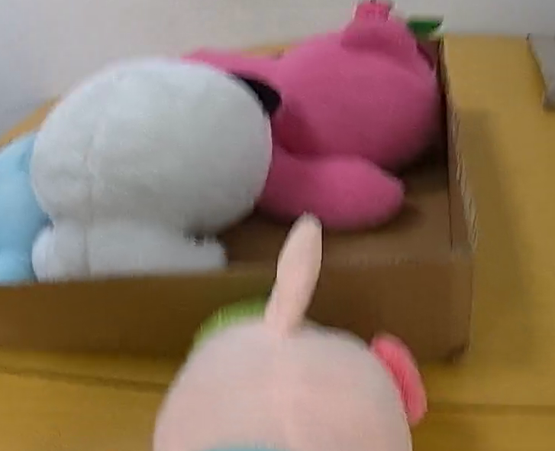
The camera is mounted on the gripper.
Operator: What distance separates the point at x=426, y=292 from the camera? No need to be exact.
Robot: 0.20 m
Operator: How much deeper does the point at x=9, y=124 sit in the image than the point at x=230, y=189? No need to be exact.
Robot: 0.88 m
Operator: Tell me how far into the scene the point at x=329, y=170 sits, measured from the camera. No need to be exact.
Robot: 0.33 m
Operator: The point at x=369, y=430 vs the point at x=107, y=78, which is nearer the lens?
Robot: The point at x=369, y=430
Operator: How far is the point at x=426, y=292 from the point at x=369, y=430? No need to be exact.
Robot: 0.09 m
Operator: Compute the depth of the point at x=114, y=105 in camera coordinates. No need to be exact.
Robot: 0.25 m
